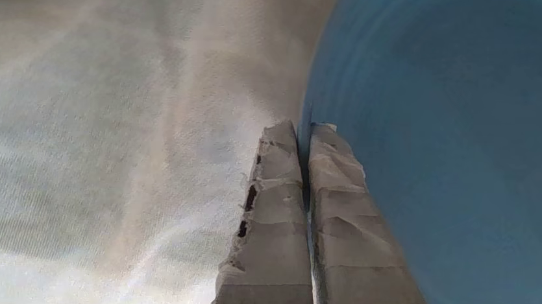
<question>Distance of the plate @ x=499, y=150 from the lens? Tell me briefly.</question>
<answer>I'd say 7.9 in.</answer>
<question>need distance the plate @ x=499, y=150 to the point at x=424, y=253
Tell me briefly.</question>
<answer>That's roughly 2.4 in.</answer>
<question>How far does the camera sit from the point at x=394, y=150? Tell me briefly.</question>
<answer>7.3 in.</answer>
